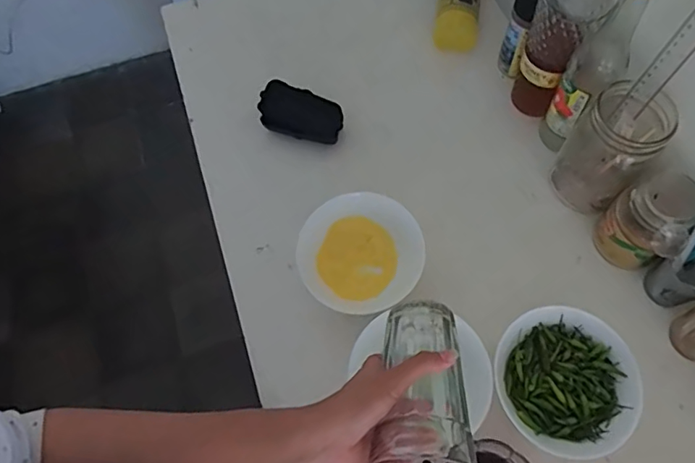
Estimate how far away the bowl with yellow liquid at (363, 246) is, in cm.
61.4
